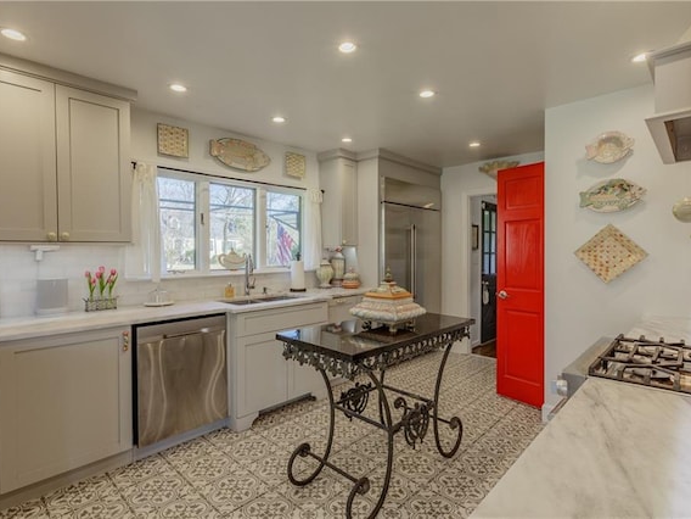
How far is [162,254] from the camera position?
326cm

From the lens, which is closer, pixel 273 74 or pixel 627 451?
pixel 627 451

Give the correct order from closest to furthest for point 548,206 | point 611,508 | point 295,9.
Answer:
point 611,508
point 295,9
point 548,206

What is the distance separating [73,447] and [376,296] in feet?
6.53

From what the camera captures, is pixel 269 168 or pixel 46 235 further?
pixel 269 168

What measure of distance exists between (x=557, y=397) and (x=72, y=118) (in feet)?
13.7

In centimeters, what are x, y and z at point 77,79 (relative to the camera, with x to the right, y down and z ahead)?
(-176, -118, 247)

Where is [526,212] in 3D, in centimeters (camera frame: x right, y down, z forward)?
(163, -42, 344)

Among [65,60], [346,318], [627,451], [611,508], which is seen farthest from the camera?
[346,318]

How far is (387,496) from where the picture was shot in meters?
2.17

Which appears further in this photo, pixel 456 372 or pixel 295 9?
pixel 456 372

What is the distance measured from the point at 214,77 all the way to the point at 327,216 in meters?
2.18

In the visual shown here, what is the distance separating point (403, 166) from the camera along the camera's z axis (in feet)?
15.5

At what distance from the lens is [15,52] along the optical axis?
2.22 meters

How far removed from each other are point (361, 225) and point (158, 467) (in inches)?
121

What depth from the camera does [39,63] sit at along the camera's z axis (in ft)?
7.66

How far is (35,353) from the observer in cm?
209

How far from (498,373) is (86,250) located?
3.68 metres

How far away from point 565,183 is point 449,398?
6.92 feet

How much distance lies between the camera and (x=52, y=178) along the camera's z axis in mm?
2414

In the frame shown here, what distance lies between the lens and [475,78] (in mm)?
2586

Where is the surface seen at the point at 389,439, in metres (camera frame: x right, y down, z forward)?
(0.24, 0.97, 2.06)

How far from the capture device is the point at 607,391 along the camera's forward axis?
4.06 feet
